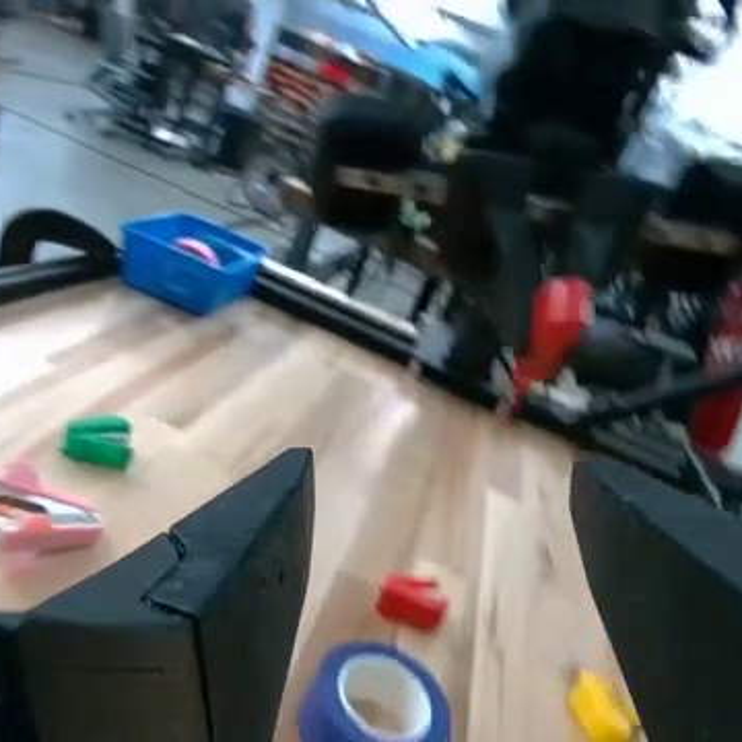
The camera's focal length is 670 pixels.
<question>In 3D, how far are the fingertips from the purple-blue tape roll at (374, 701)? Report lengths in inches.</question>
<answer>9.7 in</answer>
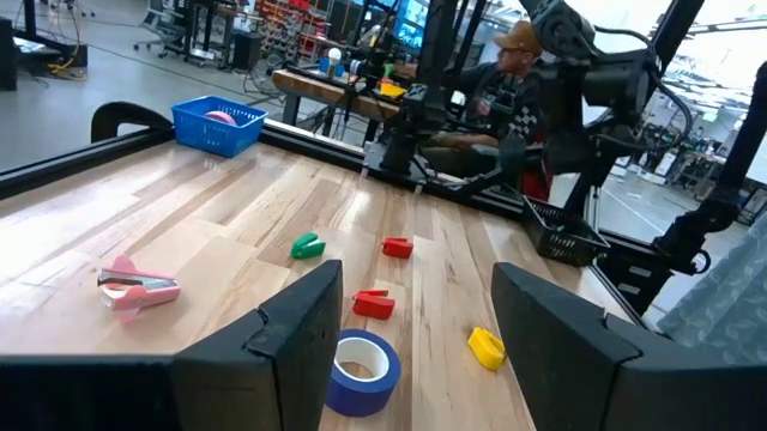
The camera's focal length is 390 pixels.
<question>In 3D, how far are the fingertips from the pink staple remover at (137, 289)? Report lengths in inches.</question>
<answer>11.3 in</answer>
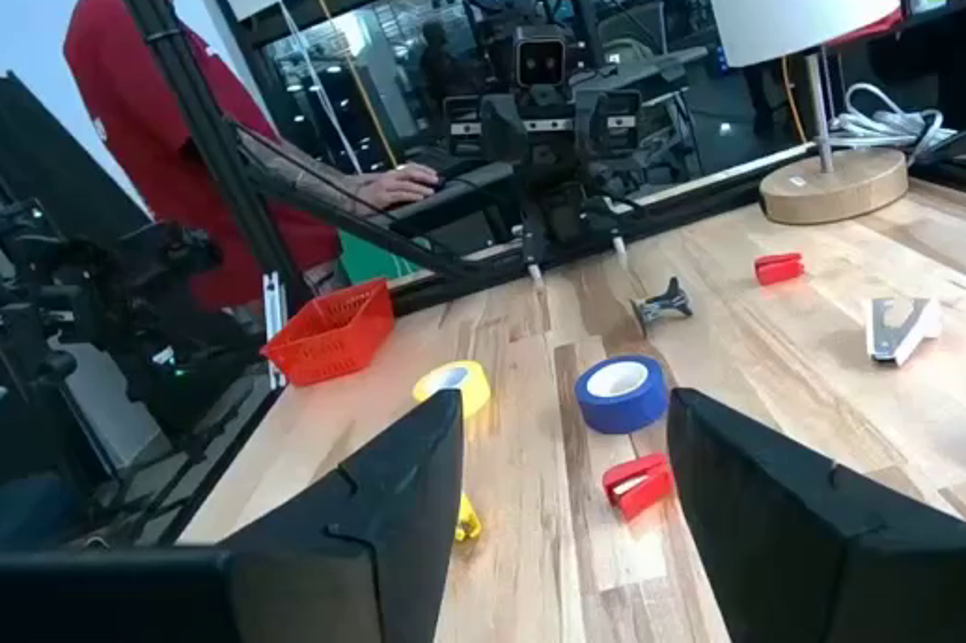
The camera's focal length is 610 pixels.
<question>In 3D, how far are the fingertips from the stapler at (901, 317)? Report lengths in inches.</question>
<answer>15.9 in</answer>
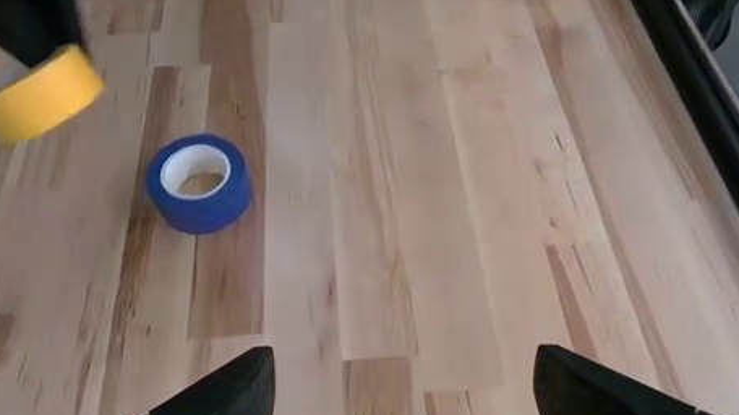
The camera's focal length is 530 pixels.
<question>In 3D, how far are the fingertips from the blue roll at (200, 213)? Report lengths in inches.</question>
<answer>9.7 in</answer>
